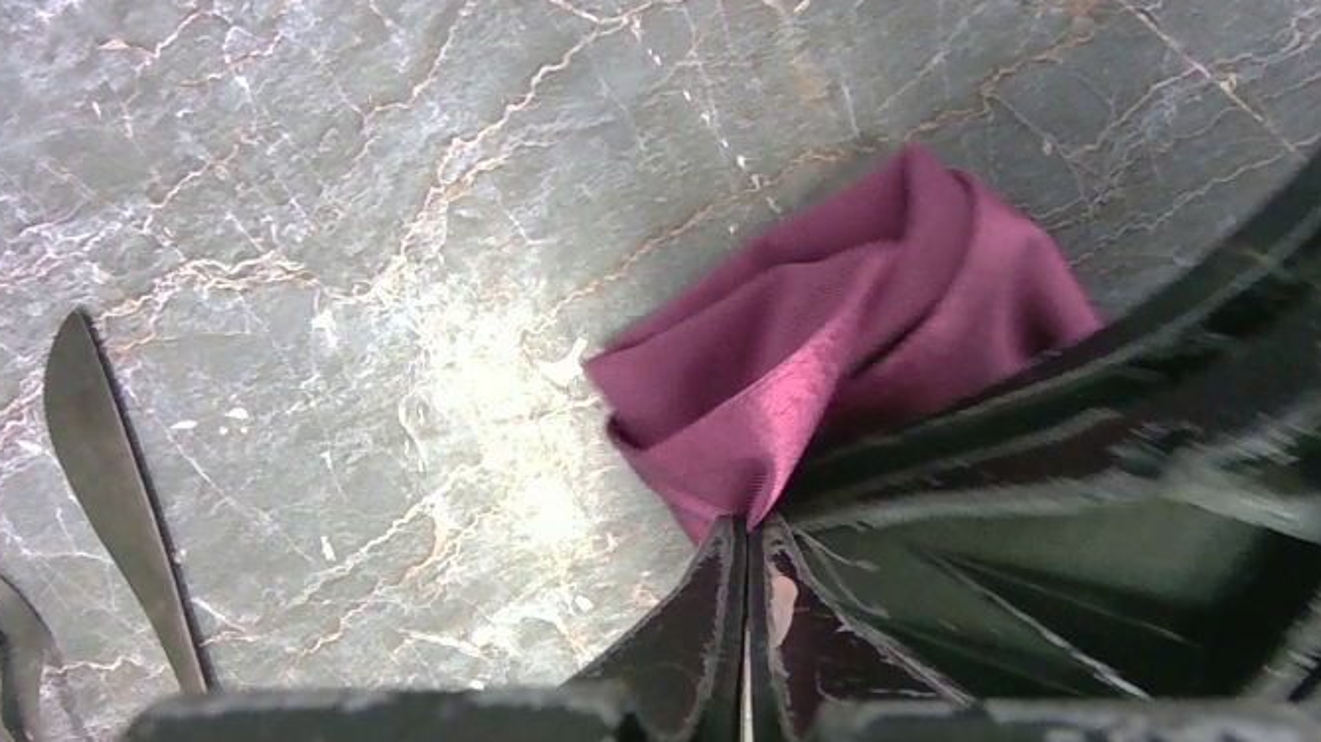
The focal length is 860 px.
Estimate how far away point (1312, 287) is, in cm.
10.1
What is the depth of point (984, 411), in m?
0.139
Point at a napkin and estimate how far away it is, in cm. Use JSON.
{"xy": [838, 338], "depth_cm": 14.2}
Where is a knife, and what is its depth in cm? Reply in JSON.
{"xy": [117, 486], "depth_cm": 16.8}
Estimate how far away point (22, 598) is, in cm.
17.4
